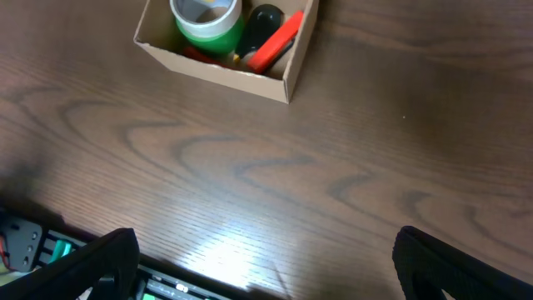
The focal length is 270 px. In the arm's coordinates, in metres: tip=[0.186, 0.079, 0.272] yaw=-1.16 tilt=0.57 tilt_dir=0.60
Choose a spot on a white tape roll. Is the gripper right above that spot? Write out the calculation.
White tape roll: pixel (221, 23)
Going straight down, the gripper lands at: (289, 200)
Error right in the image: about -0.076 m
Error up in the image: about 0.210 m
Image right, in the arm's axes = (cos(yaw), sin(yaw)) = (cos(-1.16), sin(-1.16)) = (0.399, -0.917)
Image up, in the arm's axes = (-sin(yaw), cos(yaw)) = (0.917, 0.399)
Move = error right * image right + error up * image up = -0.076 * (0.399, -0.917) + 0.210 * (0.917, 0.399) = (0.162, 0.153) m
Target = tip + move = (0.186, 0.079) + (0.162, 0.153) = (0.348, 0.232) m
Length of the move = sqrt(0.162^2 + 0.153^2) = 0.223 m
Lined up (within 0.02 m)? 0.223 >= 0.02, so no
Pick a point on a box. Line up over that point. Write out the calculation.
Box: pixel (160, 38)
Going straight down, the gripper lands at: (289, 200)
Error right in the image: about -0.169 m
Error up in the image: about 0.215 m
Image right, in the arm's axes = (cos(yaw), sin(yaw)) = (cos(-1.16), sin(-1.16)) = (0.399, -0.917)
Image up, in the arm's axes = (-sin(yaw), cos(yaw)) = (0.917, 0.399)
Move = error right * image right + error up * image up = -0.169 * (0.399, -0.917) + 0.215 * (0.917, 0.399) = (0.130, 0.241) m
Target = tip + move = (0.186, 0.079) + (0.130, 0.241) = (0.316, 0.320) m
Length of the move = sqrt(0.130^2 + 0.241^2) = 0.274 m
Lined up before moving (within 0.02 m)? 0.274 >= 0.02, so no
